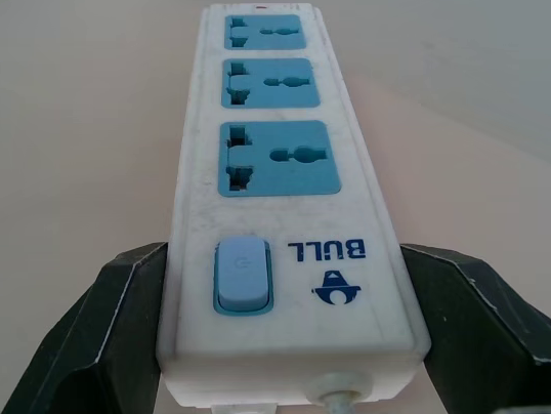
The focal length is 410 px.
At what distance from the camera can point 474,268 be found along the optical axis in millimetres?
75

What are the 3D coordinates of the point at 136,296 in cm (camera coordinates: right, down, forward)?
(-2.5, 1.6, 7.1)

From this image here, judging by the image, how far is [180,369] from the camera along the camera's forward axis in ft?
0.247

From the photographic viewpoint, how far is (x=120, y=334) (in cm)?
6.2

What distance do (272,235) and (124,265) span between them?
33 millimetres

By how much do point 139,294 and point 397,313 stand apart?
0.167 ft

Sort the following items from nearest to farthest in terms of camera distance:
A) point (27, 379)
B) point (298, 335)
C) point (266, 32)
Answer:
point (27, 379), point (298, 335), point (266, 32)

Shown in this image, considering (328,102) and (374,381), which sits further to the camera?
(328,102)

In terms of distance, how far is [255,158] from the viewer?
0.112 meters

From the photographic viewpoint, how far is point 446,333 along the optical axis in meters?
0.077

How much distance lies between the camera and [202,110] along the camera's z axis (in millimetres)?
127

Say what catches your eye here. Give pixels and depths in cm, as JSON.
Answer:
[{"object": "blue switch", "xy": [242, 274], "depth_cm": 8.3}]

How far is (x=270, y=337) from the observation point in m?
0.077

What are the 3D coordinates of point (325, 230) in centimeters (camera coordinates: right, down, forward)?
(1.1, 0.5, 9.4)

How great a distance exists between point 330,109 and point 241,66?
39 mm

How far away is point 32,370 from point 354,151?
92 mm

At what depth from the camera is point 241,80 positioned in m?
0.137

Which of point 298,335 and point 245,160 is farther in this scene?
point 245,160
